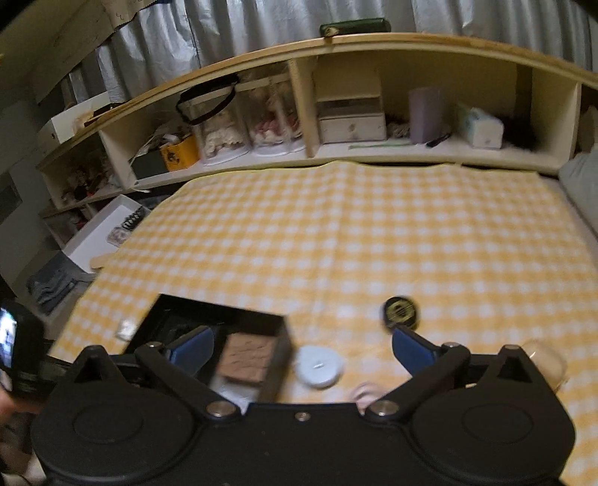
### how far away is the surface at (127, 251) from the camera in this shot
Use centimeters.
53.9 centimeters or so.

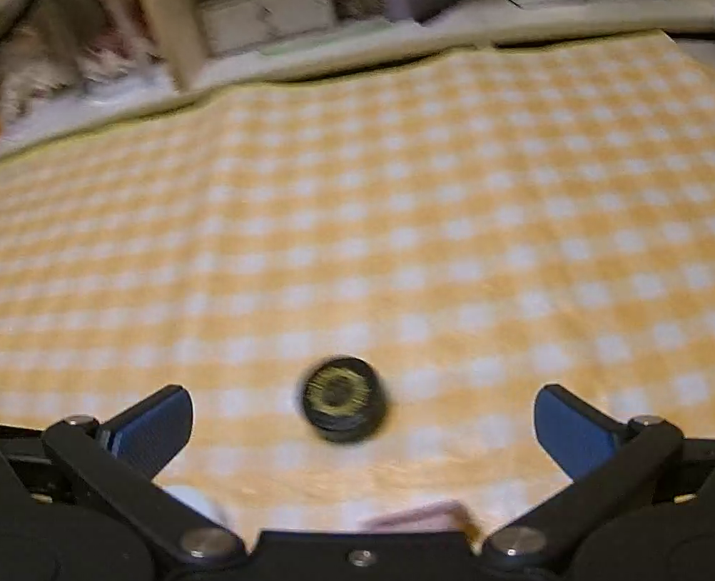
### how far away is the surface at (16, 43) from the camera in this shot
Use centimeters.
59.0 centimeters or so.

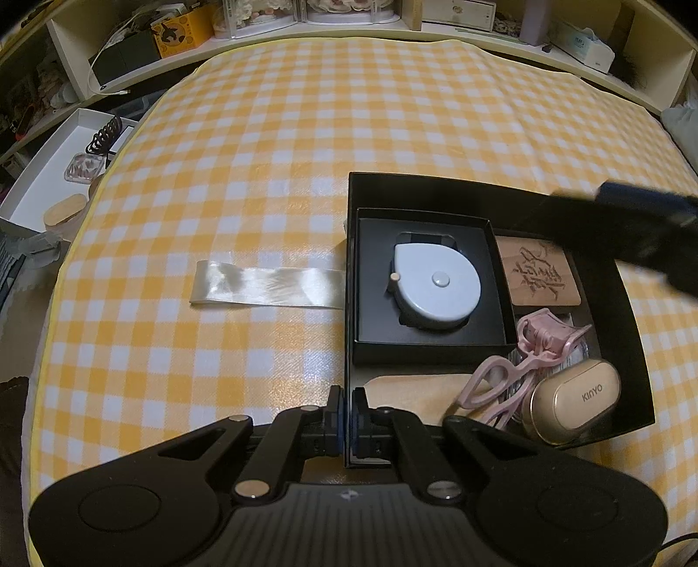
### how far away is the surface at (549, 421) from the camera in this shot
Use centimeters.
14.8 centimeters or so.

